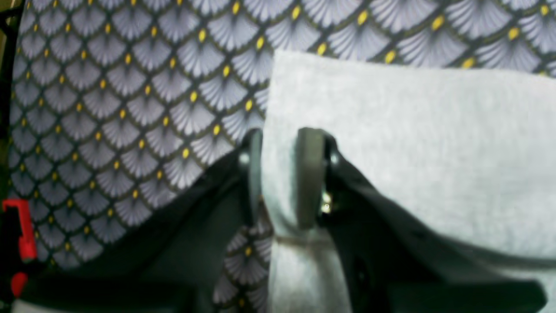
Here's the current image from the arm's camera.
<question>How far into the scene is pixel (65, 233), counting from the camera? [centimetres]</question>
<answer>19.8 cm.</answer>
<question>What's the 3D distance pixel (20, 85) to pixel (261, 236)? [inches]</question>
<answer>9.6 in.</answer>
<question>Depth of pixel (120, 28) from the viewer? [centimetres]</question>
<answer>16.8 cm.</answer>
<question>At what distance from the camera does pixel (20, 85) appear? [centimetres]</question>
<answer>19.8 cm.</answer>
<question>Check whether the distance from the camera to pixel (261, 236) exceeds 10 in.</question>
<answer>No.</answer>
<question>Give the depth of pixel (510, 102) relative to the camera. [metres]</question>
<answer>0.112 m.</answer>
